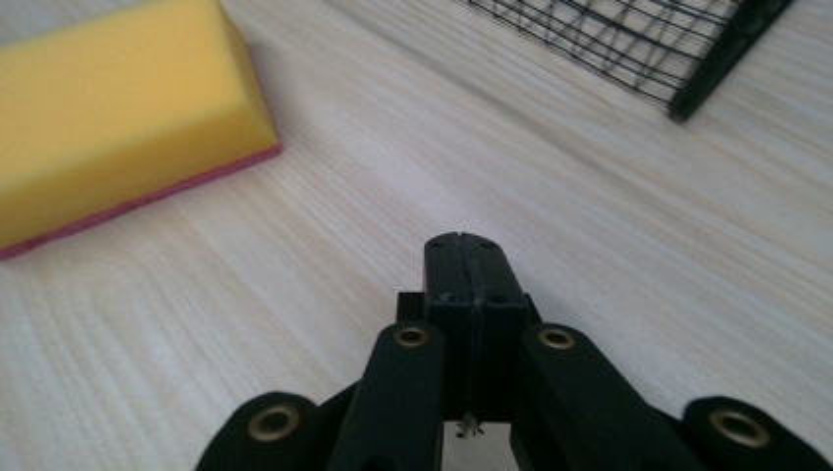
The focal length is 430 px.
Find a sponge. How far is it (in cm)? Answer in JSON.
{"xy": [134, 112], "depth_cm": 13.6}
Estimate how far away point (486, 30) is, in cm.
17.9
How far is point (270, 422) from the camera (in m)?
0.057
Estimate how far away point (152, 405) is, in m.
0.126
